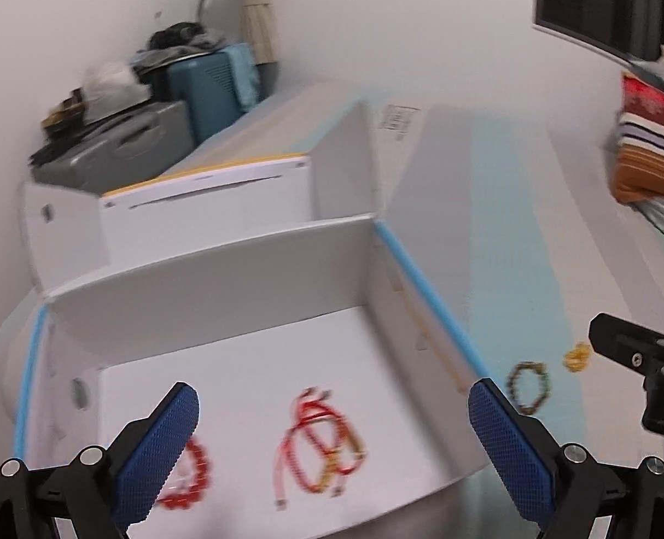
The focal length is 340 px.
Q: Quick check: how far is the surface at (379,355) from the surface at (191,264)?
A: Around 20.7 centimetres, point to point.
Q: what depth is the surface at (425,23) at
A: Somewhere near 93.4 centimetres.
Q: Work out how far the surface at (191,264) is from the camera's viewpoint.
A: I'd estimate 27.8 centimetres.
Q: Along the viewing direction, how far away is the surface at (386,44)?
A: Approximately 103.1 centimetres.
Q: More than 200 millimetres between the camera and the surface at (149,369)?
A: yes
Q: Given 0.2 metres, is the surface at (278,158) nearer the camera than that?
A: no
